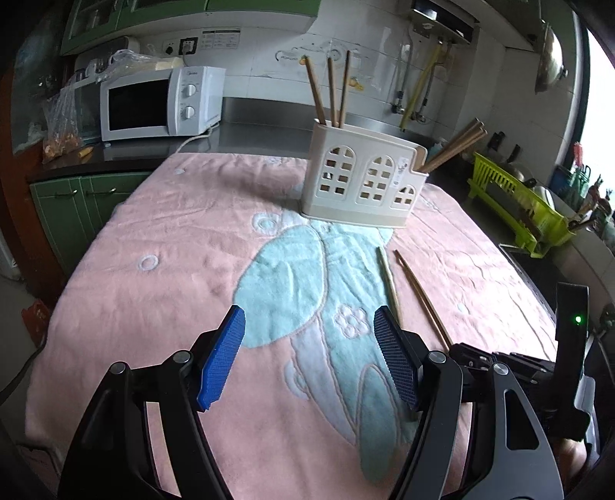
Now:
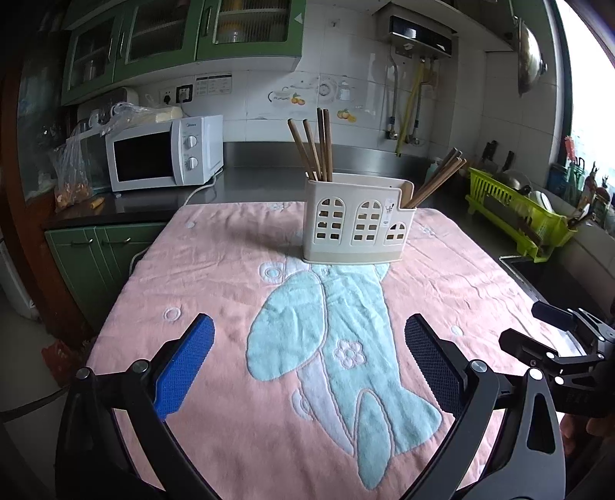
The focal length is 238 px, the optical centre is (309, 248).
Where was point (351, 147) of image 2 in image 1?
[354, 115]
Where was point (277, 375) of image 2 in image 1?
[267, 342]
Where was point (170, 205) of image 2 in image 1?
[161, 155]
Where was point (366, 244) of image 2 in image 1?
[372, 203]
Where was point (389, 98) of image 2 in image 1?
[400, 73]
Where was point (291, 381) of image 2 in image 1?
[283, 349]
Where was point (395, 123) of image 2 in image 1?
[403, 98]
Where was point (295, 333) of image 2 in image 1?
[290, 292]
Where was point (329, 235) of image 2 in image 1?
[334, 189]
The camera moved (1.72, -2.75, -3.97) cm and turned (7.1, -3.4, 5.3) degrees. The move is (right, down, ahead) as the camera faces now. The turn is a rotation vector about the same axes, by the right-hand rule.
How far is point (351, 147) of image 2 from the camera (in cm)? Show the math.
Match in image 1: (354, 115)
Lens distortion: too large to triangulate
Depth ≈ 108.4 cm
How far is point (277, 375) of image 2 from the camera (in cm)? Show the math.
Match in image 1: (267, 342)
Lens distortion: too large to triangulate
Depth ≈ 22.5 cm
